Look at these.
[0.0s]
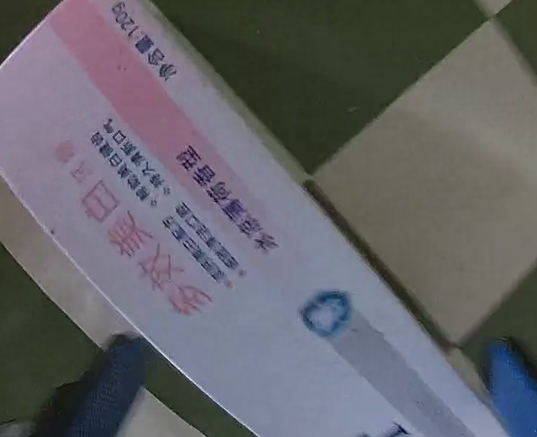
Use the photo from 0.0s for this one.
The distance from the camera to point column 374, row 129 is 0.133 metres.
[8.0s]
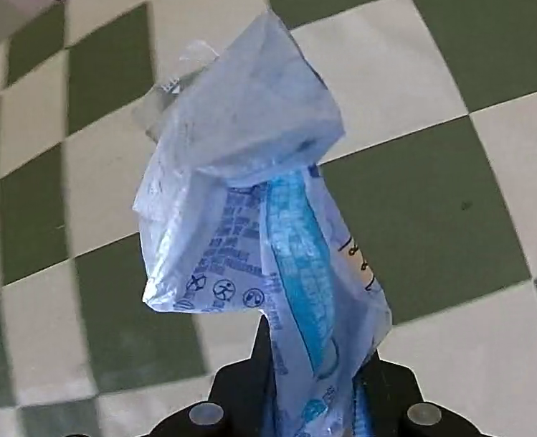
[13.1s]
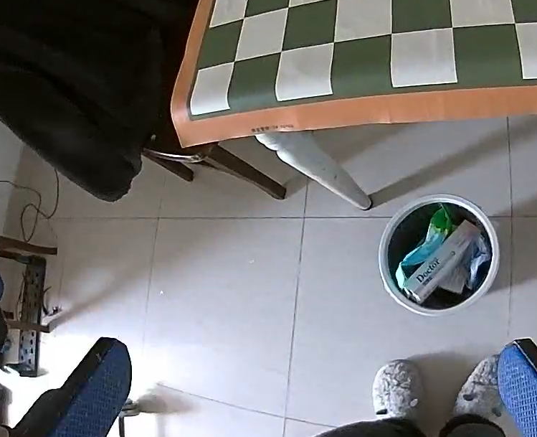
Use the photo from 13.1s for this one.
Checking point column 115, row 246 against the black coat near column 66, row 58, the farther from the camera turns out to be point column 115, row 246.
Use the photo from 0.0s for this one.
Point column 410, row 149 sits 0.134 metres from the camera.
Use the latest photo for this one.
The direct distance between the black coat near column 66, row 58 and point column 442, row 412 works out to 1.278 metres.
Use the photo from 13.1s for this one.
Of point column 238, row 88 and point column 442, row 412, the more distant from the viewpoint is point column 442, row 412.
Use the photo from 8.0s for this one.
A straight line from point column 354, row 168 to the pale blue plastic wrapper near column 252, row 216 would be 0.114 metres long.
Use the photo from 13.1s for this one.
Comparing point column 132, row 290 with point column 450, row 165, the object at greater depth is point column 132, row 290.
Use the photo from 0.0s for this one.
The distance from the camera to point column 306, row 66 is 0.128 metres.
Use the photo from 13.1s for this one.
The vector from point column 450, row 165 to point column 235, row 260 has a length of 0.712 metres.
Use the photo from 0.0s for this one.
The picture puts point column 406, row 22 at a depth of 0.127 metres.
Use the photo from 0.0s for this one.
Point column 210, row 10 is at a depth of 0.123 metres.
